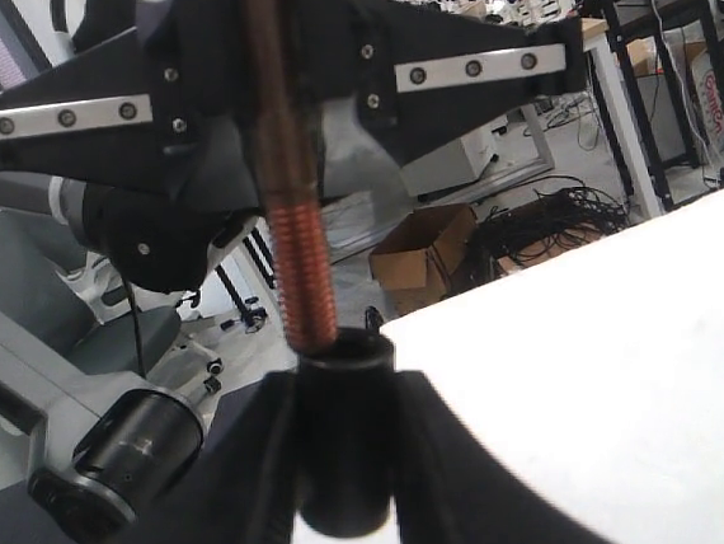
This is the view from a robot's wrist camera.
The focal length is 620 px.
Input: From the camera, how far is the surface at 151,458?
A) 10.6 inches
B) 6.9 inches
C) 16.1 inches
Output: C) 16.1 inches
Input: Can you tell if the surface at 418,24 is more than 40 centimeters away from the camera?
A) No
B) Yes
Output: A) No
